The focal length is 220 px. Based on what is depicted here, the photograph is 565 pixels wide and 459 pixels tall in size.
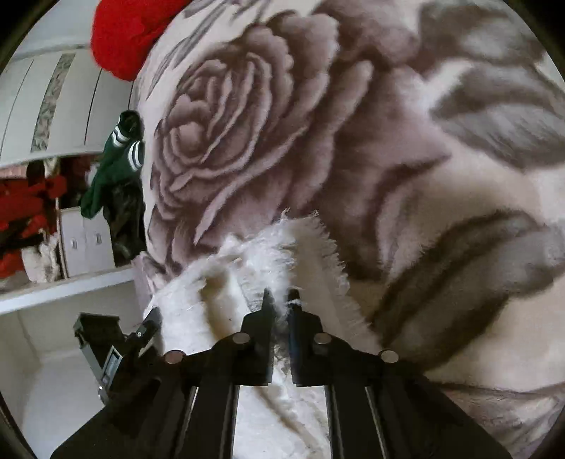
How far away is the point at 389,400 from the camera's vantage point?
50 mm

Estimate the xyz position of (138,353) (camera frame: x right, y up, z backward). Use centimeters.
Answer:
(-21.8, -17.0, -25.1)

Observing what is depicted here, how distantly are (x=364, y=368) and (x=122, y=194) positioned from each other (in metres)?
0.744

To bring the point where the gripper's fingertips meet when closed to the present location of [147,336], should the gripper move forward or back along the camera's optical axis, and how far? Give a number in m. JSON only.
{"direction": "forward", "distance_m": 0.128}

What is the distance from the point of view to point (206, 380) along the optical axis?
0.059m

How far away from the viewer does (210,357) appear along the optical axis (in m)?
0.071

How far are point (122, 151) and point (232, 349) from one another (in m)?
0.694

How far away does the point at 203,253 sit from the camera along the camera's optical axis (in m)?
0.311

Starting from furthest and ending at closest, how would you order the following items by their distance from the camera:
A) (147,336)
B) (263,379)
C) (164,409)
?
(147,336), (263,379), (164,409)

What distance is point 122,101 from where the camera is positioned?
3.164 feet

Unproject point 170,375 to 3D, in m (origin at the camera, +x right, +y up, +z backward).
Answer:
(-0.040, -0.049, -0.062)

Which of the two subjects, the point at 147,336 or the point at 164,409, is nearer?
the point at 164,409

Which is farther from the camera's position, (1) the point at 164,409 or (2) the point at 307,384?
(2) the point at 307,384

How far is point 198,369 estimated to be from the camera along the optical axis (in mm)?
67

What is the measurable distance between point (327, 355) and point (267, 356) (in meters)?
0.023

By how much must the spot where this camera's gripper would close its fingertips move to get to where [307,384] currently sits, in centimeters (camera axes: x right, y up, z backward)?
(0.9, -1.6, 6.1)

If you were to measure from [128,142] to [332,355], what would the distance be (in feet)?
2.352

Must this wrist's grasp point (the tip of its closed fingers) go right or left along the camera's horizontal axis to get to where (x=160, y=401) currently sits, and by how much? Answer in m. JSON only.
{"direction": "left", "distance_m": 0.040}

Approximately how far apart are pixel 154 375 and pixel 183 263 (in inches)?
12.67

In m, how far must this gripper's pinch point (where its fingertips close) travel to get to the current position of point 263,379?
0.063

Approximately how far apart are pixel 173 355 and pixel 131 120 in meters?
0.760

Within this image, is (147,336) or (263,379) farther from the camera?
(147,336)

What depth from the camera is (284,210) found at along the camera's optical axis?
0.211m

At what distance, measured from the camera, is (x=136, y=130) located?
49.9cm

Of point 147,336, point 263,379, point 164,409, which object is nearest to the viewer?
point 164,409

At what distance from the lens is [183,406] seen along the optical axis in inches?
2.11

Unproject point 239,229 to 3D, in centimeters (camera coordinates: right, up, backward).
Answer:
(-4.7, 1.6, -25.2)
